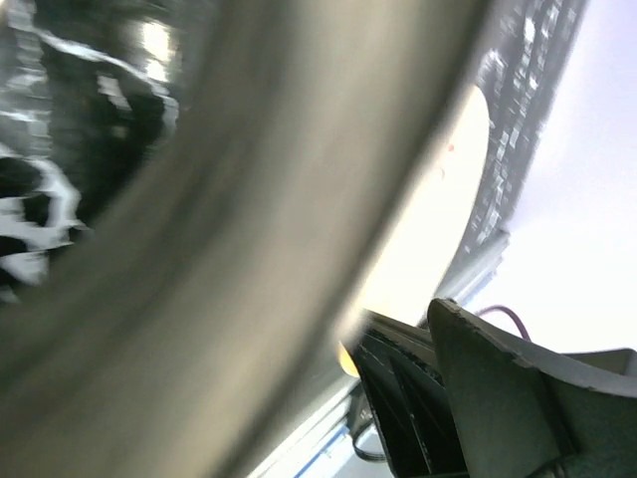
distance camera to point [206, 125]: 13 centimetres.
deeper object, point [231, 134] vs point [346, 65]: Point [346, 65].
camera-to-point [581, 147] distance: 50 centimetres.
